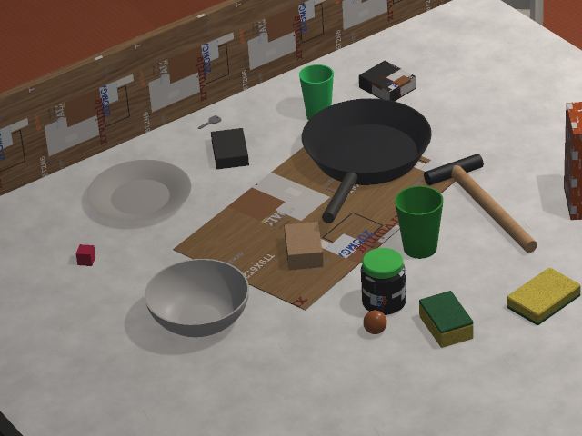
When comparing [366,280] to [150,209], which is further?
[150,209]

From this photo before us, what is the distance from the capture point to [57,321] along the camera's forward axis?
11.819 ft

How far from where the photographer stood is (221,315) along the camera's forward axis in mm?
3583

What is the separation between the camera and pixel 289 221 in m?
3.787

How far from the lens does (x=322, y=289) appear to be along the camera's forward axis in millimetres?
3628

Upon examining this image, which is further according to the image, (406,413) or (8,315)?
(8,315)

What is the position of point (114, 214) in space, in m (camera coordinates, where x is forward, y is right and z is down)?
(3.811, -0.318, -0.006)

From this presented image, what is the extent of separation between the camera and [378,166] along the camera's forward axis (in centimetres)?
389.7

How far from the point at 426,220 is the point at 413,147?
346mm

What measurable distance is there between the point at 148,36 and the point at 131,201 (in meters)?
0.367

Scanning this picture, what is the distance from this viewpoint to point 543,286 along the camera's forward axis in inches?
140.35

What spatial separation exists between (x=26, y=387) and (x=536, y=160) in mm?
1052

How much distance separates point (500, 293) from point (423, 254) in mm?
164

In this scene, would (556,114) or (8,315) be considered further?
(556,114)

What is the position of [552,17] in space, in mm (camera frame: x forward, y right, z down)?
(5827, 718, -550)

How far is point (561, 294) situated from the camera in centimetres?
354.5

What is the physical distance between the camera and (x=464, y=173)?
383.1 cm

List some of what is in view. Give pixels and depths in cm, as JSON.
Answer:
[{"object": "box", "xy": [229, 148], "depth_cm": 393.8}, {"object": "cup", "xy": [419, 220], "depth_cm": 361.9}]
